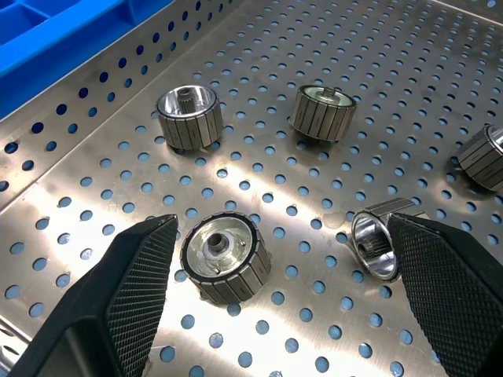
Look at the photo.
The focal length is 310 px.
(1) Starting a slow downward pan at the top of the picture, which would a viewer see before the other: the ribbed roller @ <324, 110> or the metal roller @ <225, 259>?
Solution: the ribbed roller
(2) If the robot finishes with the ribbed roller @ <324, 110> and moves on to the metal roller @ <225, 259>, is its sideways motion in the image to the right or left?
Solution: left
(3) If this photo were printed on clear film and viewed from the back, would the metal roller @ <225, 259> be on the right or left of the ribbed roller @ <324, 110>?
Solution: right
